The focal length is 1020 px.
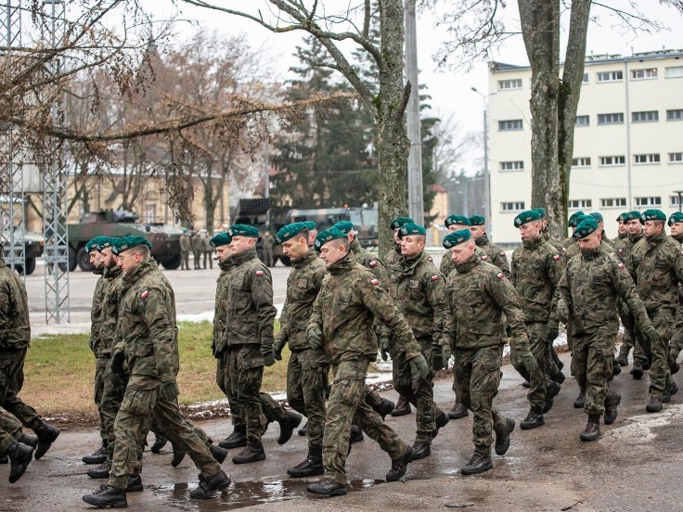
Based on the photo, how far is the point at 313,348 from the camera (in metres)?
8.19

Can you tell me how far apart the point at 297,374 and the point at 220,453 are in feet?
3.51

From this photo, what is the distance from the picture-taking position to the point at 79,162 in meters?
15.8

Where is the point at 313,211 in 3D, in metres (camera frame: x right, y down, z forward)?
(-1.31, -2.04, 47.05)

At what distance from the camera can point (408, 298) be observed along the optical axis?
1012 cm

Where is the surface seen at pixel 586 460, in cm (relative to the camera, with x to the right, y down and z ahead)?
(209, 174, 862)

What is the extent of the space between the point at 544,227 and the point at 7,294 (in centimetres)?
692

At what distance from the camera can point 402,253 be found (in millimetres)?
9979

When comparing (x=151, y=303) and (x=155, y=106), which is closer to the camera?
(x=151, y=303)

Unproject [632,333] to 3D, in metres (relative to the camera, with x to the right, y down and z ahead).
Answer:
(3.61, 0.96, 12.57)

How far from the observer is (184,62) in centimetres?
4405

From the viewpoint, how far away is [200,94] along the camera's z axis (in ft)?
162

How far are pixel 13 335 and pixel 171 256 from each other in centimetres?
3325

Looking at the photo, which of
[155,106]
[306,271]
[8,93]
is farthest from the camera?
[155,106]

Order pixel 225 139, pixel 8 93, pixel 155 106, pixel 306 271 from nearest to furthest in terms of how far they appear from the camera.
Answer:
pixel 306 271
pixel 8 93
pixel 225 139
pixel 155 106

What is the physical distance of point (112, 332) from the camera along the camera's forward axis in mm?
8926

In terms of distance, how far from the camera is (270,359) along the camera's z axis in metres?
8.80

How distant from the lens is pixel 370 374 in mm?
13986

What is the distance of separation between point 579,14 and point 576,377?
11.5 meters

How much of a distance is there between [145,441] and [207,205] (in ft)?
164

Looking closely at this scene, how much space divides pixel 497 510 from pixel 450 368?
7.59m

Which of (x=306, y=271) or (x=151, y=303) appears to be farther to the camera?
(x=306, y=271)

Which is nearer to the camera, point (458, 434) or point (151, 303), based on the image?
point (151, 303)
